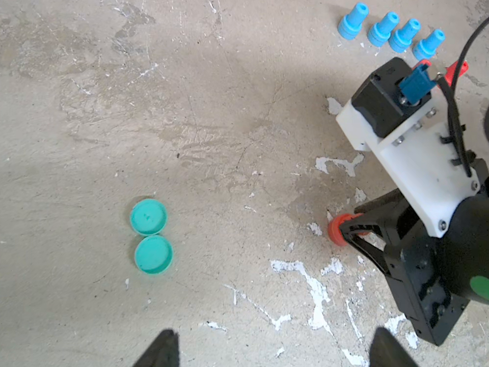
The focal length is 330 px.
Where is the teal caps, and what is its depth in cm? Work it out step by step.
Pixel: (149, 220)
Edge pixels: (134, 207), (163, 227)
Size in the image = √((163 − 134)² + (227 − 207)²) = 35 px
Physical size ≈ 2.6 cm
Distance = focal length × physical size ÷ size in the image = 330 × 2.6 ÷ 35 = 24.5 cm
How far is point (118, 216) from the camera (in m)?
0.247
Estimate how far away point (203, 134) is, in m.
0.298
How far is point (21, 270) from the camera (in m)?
0.214
